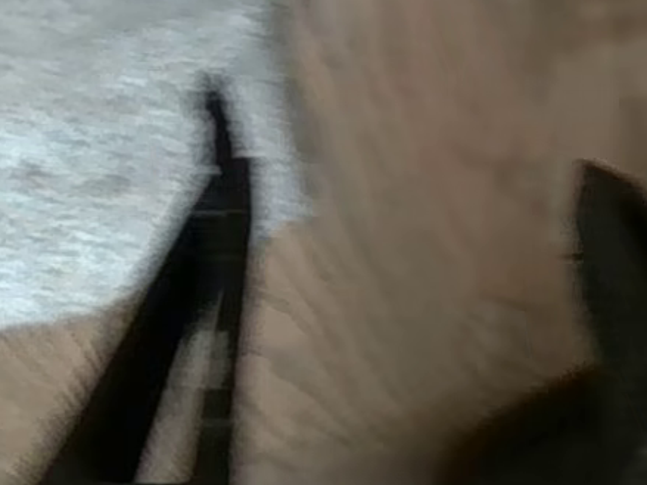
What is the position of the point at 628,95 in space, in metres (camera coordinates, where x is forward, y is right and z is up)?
(0.342, 0.110, 0.053)

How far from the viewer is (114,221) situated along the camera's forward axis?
0.996 feet

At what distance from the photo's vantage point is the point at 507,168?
366mm

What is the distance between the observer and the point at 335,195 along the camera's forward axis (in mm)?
356

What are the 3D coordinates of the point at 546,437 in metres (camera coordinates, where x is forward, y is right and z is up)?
(0.527, 0.124, -0.109)

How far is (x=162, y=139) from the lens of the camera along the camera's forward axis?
280 mm

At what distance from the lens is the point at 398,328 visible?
460mm

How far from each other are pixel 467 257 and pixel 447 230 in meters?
0.028

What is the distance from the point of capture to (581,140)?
35.9 centimetres

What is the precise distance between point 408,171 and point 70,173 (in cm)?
12.9

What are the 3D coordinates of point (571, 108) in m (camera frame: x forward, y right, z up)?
(0.341, 0.089, 0.048)

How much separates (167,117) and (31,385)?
0.665 feet

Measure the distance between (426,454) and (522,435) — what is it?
0.096 m

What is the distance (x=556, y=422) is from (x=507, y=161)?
0.225 m

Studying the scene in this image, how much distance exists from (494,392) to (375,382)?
8.8cm

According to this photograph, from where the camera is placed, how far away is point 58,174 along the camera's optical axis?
28.0cm

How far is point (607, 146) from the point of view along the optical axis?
366mm

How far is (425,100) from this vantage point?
0.321 metres
